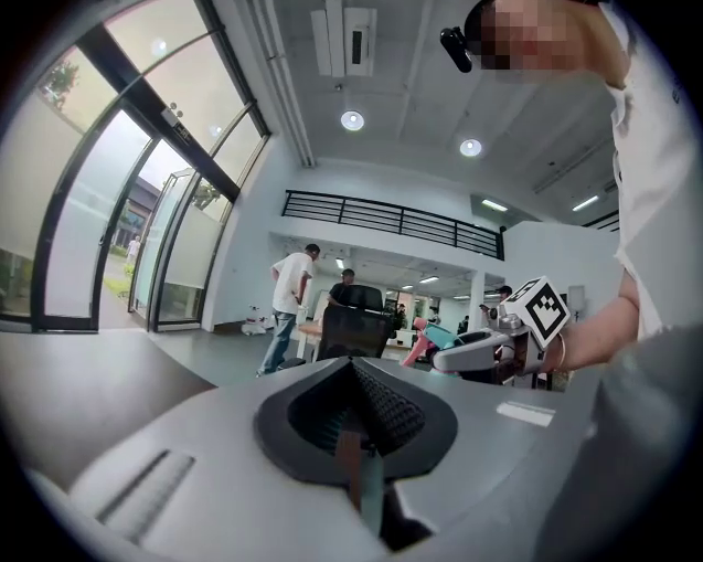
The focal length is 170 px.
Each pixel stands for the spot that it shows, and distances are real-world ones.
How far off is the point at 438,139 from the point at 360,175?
8.187 ft

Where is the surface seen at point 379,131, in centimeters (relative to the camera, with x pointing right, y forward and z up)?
(75.4, 356.7, 402.3)

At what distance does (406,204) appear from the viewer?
12.947 ft

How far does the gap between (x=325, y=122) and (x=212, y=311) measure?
16.499ft

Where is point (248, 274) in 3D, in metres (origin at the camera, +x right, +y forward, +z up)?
(-2.165, 3.205, 0.131)

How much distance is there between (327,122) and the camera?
327.7 centimetres

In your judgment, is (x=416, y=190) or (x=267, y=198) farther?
(x=416, y=190)

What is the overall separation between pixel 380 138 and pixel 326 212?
2.654 metres

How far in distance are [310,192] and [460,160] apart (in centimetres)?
440.7

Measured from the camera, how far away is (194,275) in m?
2.120

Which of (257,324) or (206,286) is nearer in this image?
(206,286)

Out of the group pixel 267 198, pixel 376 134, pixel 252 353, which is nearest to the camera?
pixel 252 353

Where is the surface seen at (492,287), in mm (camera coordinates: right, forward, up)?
(4616, 4533, -243)

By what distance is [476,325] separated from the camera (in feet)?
11.453

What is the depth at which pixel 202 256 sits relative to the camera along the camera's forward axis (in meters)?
2.218

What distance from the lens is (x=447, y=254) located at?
3738mm

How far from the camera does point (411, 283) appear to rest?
572.8 cm

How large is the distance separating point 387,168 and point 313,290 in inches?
199.13

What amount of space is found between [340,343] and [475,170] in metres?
5.799

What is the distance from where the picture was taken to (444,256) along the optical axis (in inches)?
146.59

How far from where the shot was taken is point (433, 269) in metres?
4.657

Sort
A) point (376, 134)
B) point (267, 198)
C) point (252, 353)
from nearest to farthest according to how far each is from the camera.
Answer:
point (252, 353), point (267, 198), point (376, 134)
